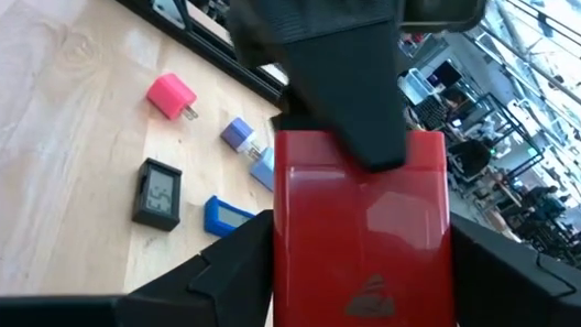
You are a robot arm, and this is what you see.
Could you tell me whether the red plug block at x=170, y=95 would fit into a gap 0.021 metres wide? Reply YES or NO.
NO

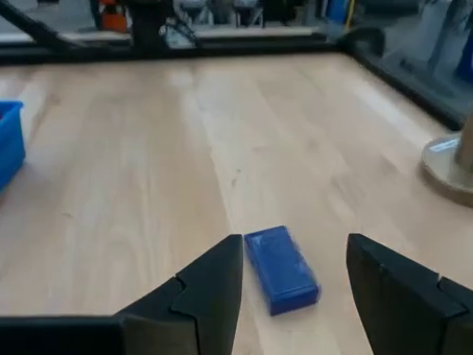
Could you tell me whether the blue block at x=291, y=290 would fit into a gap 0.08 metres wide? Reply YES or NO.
YES

